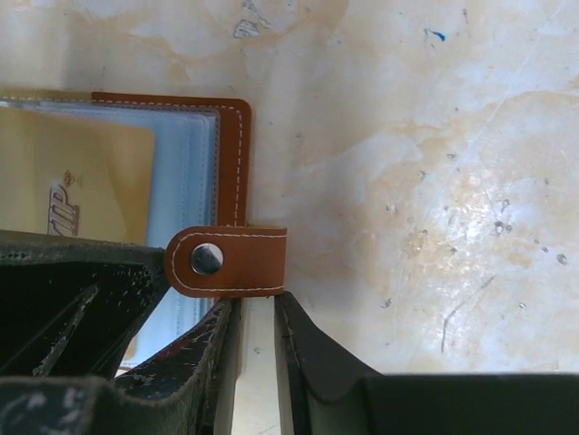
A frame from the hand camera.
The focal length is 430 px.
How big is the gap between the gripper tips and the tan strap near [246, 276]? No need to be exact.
Close to 2 cm.
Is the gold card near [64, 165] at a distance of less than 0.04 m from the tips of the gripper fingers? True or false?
False.
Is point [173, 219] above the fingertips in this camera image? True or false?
True.
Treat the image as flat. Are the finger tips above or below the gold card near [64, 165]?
In the image, the finger tips are below the gold card near [64, 165].
